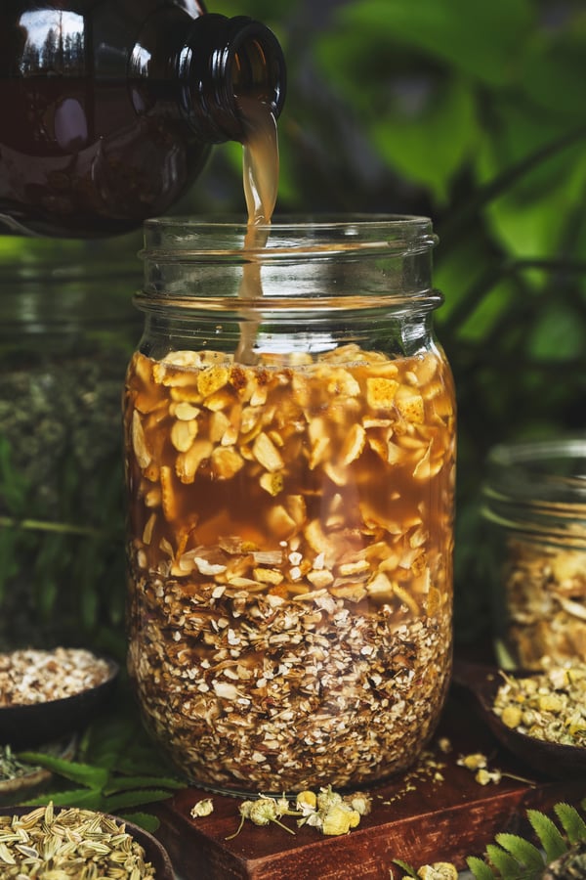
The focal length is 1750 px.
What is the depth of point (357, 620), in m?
0.41
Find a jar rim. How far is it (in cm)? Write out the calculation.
Location: (285, 237)
Opposite edges: (145, 240), (435, 234)
Span in the image = √((435 - 145)² + (240 - 234)²) = 290 px
Actual span ≈ 6.9 cm
Distance from the camera = focal length · actual span / span in the image = 1750 · 6.9 / 290 = 41.6 cm
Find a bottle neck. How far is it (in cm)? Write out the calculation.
Location: (209, 71)
Opposite edges: (131, 58), (283, 85)
Span in the image = √((283 - 131)² + (85 - 58)²) = 154 px
Actual span ≈ 3.6 cm
Distance from the camera = focal length · actual span / span in the image = 1750 · 3.6 / 154 = 40.9 cm
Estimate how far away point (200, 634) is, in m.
0.41
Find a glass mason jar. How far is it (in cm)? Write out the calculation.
Location: (289, 502)
Opposite edges: (285, 220), (289, 787)
Span in the image = √((289 - 285)² + (787 - 220)²) = 567 px
Actual span ≈ 13.3 cm
Distance from the camera = focal length · actual span / span in the image = 1750 · 13.3 / 567 = 41.0 cm
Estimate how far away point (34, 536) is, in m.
0.50
